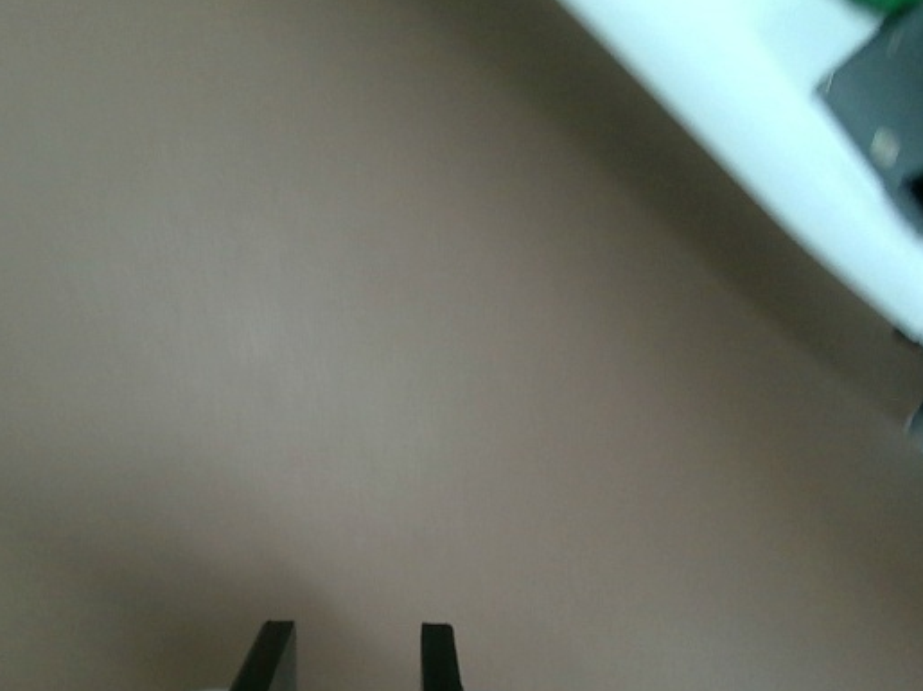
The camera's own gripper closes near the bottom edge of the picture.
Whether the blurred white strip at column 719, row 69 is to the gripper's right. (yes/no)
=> yes
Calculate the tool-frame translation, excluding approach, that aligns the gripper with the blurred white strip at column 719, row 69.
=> 197 millimetres right; 234 millimetres up
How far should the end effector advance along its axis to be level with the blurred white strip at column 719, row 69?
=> 264 millimetres
